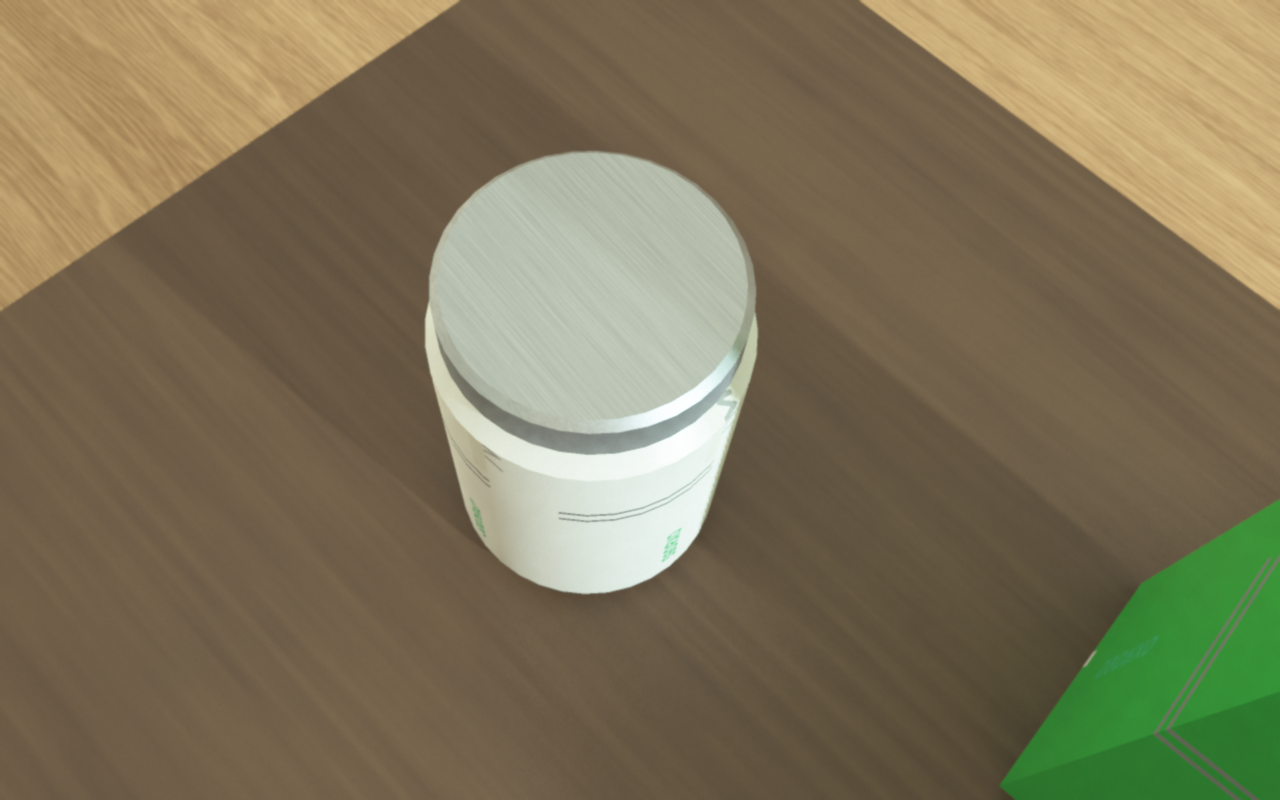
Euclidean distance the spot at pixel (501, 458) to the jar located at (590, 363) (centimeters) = 3
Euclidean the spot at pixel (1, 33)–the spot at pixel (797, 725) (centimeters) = 158
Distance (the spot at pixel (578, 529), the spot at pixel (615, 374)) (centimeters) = 5
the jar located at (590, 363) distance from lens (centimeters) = 23
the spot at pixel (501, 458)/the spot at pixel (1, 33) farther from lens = spot at pixel (1, 33)
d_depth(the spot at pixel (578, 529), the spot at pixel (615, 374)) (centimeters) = 4
